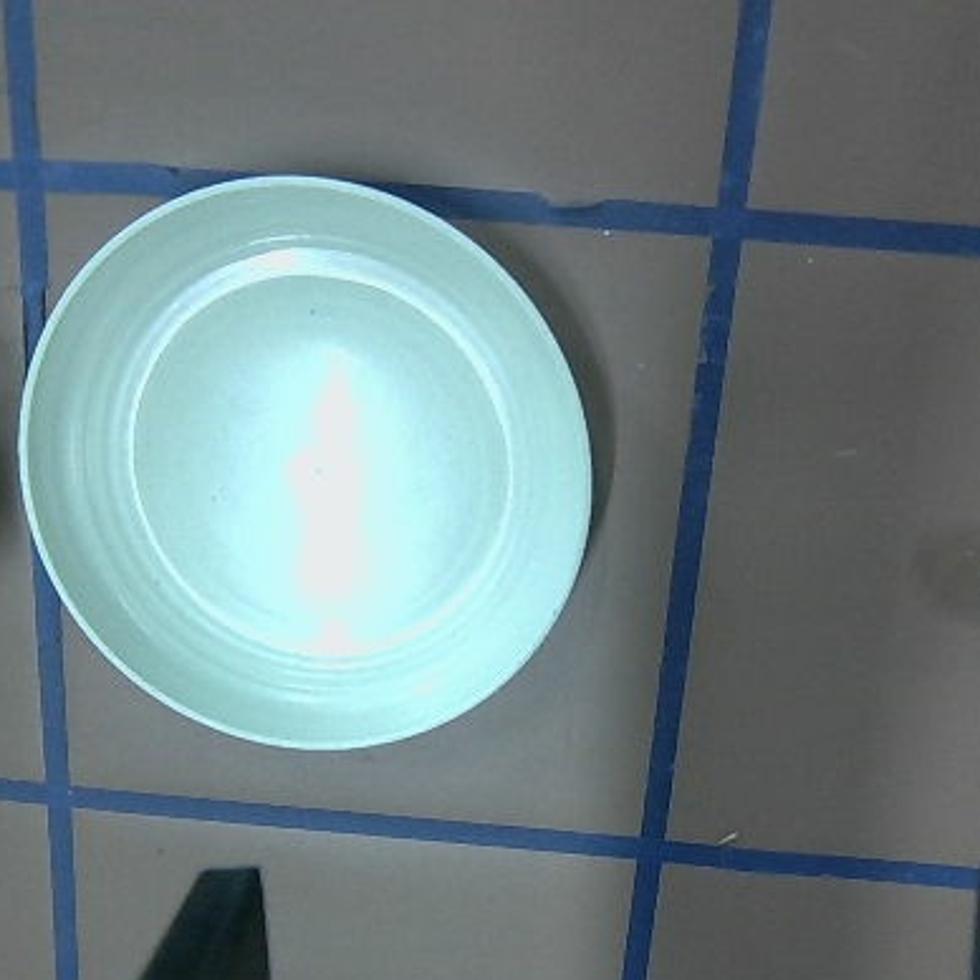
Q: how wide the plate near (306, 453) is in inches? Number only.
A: 7.7
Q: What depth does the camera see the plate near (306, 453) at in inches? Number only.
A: 16.4
